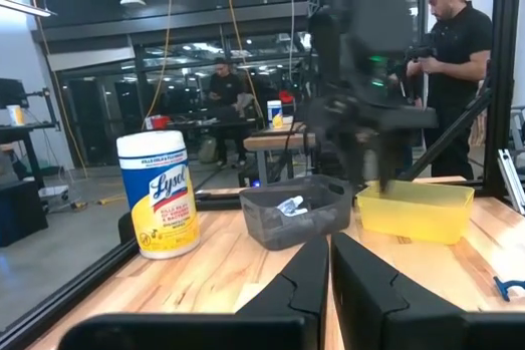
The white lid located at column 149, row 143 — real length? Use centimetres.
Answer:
I'd put the white lid located at column 149, row 143 at 10.3 cm.
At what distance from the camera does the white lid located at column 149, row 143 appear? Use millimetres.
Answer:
Estimated at 531 mm.
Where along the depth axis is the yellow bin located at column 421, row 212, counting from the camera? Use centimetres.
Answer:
Approximately 54.7 cm.
